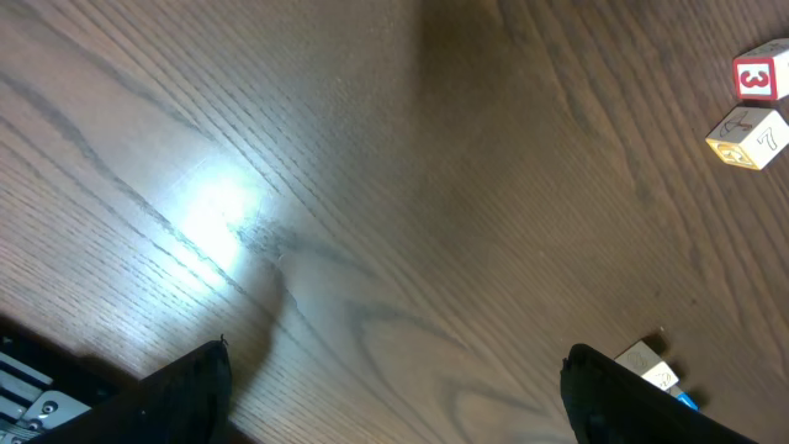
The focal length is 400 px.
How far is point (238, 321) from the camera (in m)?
0.304
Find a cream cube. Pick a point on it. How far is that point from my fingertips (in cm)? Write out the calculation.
Where the fingertips would meet: at (393, 364), depth ≈ 9.5 cm
Cream cube: at (762, 63), depth ≈ 26.3 cm
Ahead = object depth - fingertip depth = 26.3 - 9.5 = 16.8 cm
Right of the fingertips ≈ 24.2 cm
Down from the fingertips ≈ -13.9 cm
Distance = √(ahead² + right² + down²) = √(16.8² + 24.2² + (-13.9)²) = 32.6 cm
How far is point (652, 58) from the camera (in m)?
0.273
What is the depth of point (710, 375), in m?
0.376
